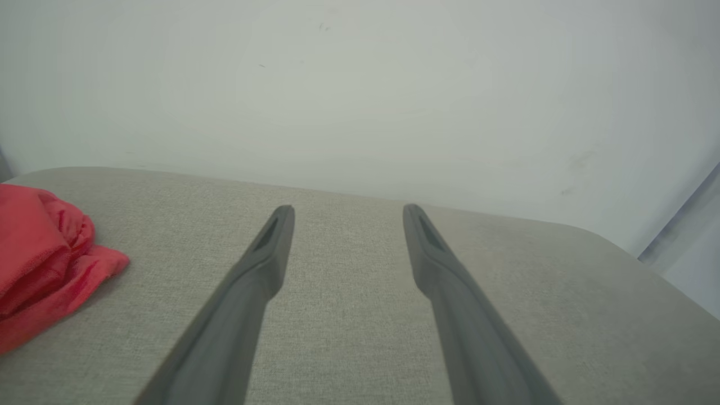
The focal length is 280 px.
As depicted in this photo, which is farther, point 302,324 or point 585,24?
point 585,24

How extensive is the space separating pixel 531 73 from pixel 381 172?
405 millimetres

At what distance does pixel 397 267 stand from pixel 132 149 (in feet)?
2.022

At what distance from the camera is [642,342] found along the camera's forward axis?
30.7 cm

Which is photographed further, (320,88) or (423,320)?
(320,88)

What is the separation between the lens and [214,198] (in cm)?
38.0

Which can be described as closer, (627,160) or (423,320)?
(423,320)

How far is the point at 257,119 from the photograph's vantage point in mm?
582

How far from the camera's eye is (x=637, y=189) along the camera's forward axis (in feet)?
2.666

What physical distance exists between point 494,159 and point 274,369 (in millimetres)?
681

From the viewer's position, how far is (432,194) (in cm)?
72.5

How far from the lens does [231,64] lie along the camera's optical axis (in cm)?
52.8

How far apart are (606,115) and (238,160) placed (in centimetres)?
91.8

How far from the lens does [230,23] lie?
497 mm

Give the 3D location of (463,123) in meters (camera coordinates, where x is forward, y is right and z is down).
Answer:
(0.642, 0.250, -0.163)

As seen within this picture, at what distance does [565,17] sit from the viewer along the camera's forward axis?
1.842 feet

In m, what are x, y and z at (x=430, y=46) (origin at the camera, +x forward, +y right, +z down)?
(0.555, 0.149, -0.299)
